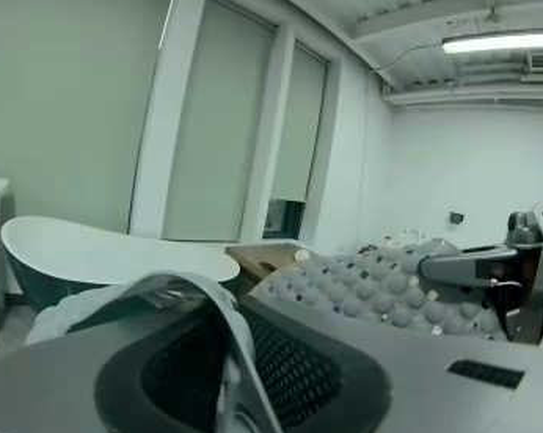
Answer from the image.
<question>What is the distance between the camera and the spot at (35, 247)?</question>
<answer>About 33.3 in</answer>
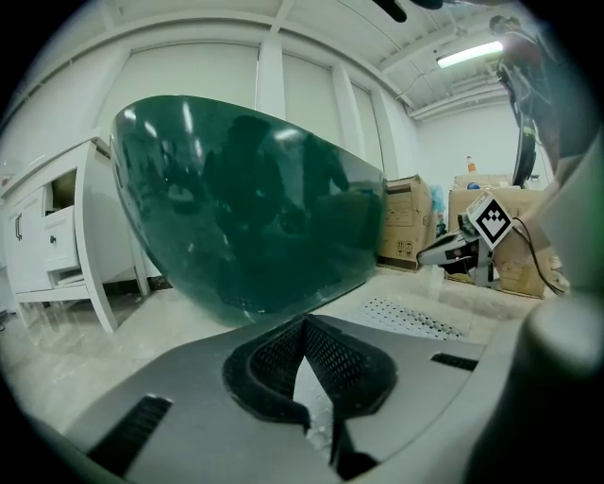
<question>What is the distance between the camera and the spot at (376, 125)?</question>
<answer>About 65.8 in</answer>
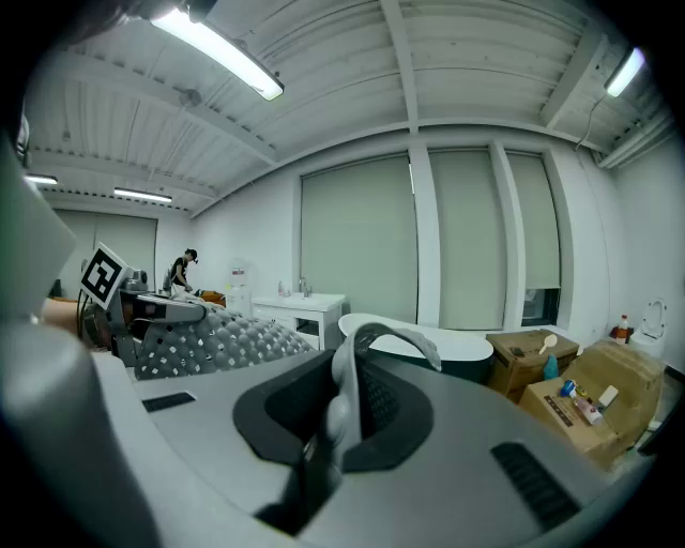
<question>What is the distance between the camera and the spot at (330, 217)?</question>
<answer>About 81.0 in</answer>
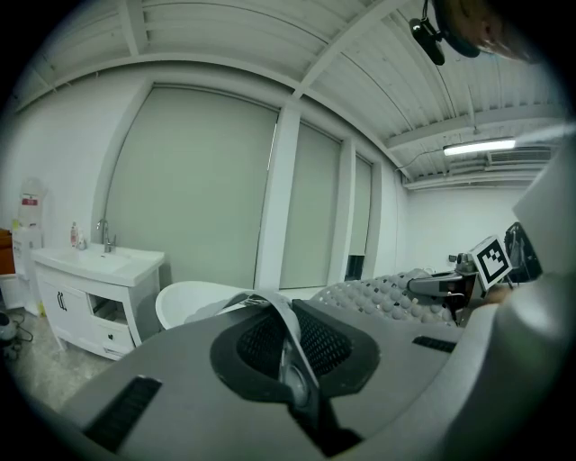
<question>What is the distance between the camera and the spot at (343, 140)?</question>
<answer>About 67.3 in</answer>
